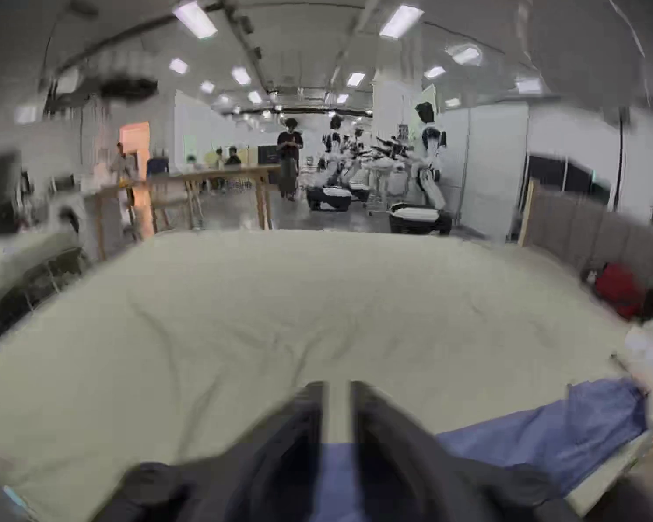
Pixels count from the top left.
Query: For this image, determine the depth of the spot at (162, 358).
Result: 304 mm
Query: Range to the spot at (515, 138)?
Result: 2140 mm
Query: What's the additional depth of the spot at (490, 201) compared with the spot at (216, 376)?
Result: 2321 mm
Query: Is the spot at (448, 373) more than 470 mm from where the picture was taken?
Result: no
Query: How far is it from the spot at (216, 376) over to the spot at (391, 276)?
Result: 564 mm
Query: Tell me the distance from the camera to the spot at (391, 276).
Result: 730 mm
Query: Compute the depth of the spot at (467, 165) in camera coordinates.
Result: 2976 mm
